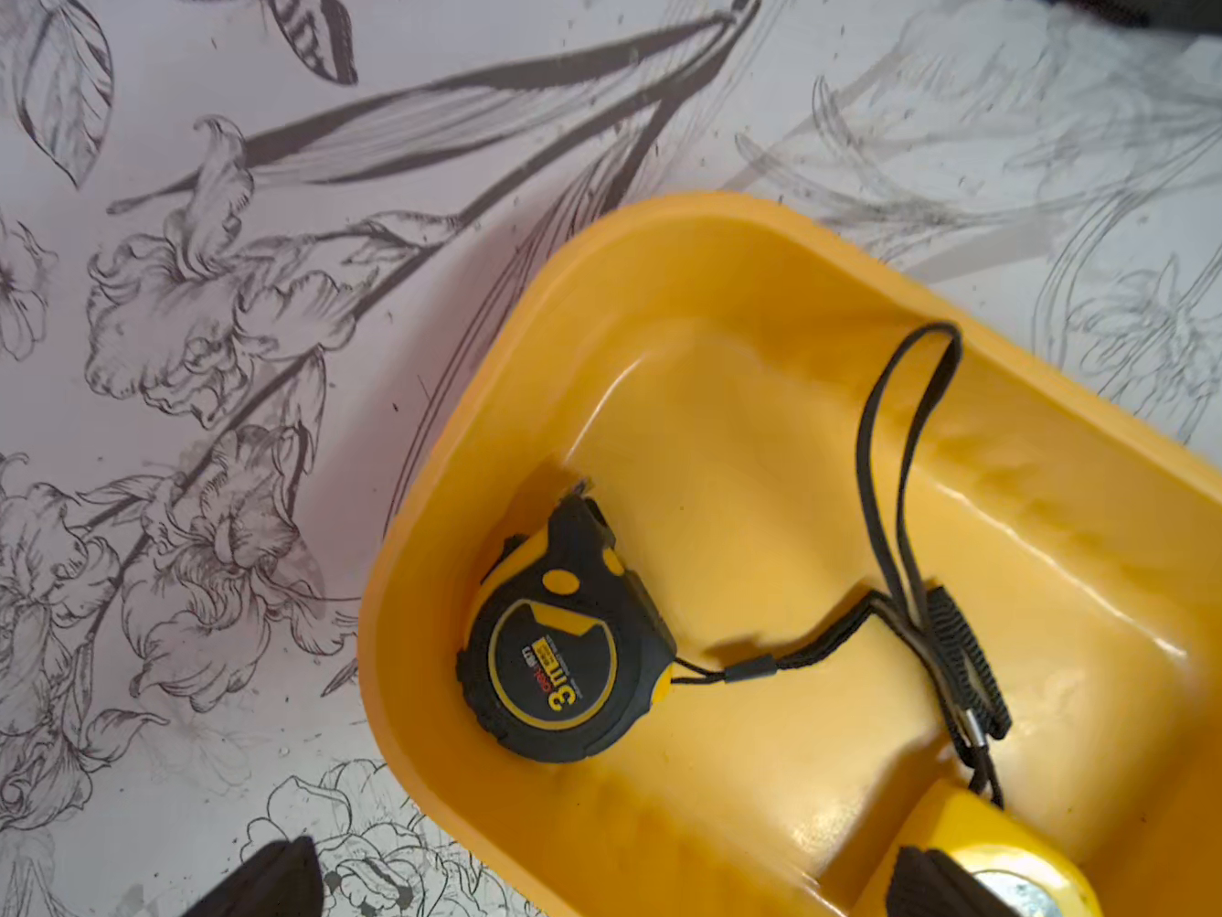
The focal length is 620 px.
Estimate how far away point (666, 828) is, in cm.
20.9
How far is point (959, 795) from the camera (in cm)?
18.3
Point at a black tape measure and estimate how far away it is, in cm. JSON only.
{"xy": [566, 659], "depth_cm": 18.2}
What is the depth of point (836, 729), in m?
0.204
